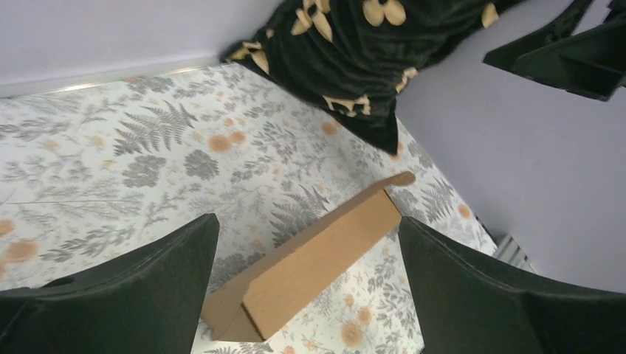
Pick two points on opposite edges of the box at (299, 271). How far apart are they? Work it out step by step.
True size ~ 31.4 cm
Edge pixels: (212, 336), (393, 202)
Apparent size = sqrt((393 - 212)**2 + (336 - 202)**2) = 225 px
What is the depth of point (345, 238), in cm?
39.3
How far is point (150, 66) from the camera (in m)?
0.61
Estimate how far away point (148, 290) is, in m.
0.09
